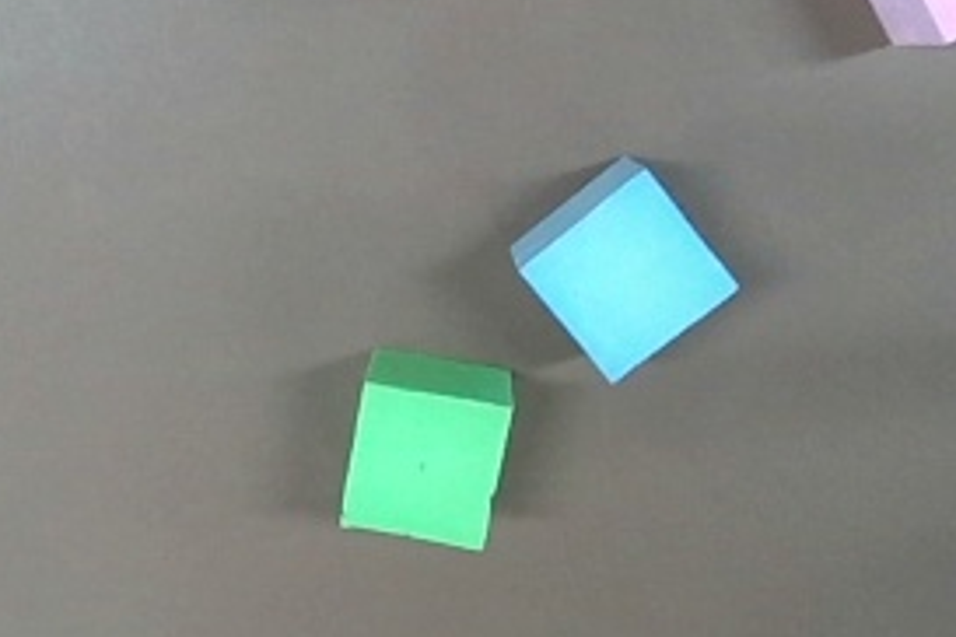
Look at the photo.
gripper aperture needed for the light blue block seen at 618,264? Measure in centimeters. 5.9
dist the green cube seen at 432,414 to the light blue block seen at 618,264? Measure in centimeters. 9.2
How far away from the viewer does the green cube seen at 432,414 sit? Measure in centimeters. 53.7
